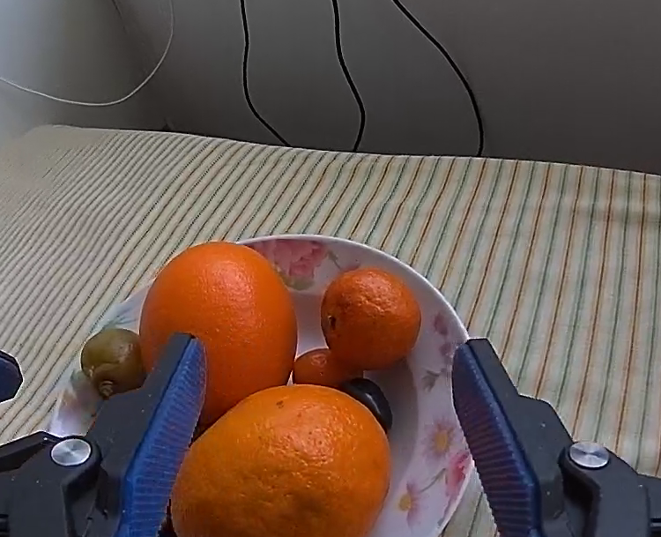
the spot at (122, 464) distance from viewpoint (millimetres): 78
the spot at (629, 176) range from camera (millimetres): 271
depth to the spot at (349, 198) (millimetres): 317
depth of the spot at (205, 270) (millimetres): 202
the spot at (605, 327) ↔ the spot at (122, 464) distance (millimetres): 211
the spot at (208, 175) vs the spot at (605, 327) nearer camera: spot at (605, 327)
